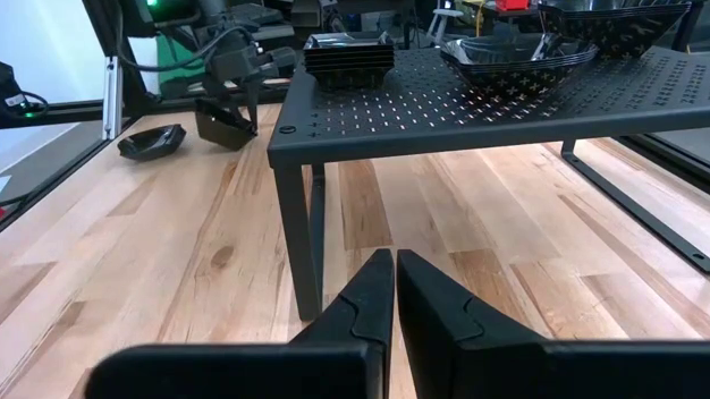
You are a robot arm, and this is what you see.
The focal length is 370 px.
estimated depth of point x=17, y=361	258mm
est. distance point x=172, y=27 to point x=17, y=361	368mm
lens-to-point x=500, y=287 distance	280mm
